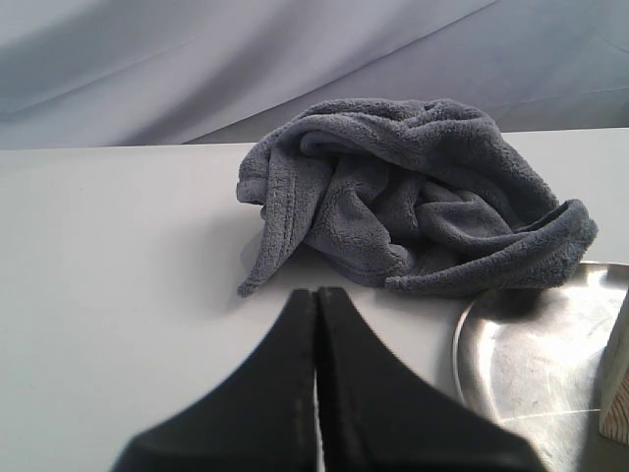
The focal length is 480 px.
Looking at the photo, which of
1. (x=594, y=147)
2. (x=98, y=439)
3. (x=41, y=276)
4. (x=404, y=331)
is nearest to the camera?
(x=98, y=439)

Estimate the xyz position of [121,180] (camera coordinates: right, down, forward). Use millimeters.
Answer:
(-244, -43, 619)

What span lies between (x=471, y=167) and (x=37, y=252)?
429 mm

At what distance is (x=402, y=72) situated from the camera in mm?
1089

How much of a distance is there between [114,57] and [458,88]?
76.2 cm

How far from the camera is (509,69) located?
1099mm

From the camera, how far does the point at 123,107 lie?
3.602ft

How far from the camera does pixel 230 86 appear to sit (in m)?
1.083

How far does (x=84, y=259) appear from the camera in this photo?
475mm

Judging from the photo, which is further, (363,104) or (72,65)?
(72,65)

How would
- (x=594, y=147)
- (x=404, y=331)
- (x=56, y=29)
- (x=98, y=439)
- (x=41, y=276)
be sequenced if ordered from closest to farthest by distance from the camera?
(x=98, y=439) → (x=404, y=331) → (x=41, y=276) → (x=594, y=147) → (x=56, y=29)

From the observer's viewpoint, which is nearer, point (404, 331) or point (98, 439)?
point (98, 439)

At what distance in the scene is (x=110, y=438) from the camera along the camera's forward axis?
30.5cm

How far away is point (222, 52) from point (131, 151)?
439 millimetres

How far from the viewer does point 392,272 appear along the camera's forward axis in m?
0.402

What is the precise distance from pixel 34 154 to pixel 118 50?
42.0 cm

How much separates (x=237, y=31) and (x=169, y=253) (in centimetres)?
69.5

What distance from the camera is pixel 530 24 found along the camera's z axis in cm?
105.2

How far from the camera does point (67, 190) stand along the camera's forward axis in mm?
604

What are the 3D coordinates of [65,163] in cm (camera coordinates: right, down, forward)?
(-34.1, -7.0, 67.2)

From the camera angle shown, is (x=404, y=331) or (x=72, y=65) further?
(x=72, y=65)

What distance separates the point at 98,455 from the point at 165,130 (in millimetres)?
926

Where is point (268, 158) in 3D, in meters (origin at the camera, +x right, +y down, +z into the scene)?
(-0.042, -0.053, 0.460)
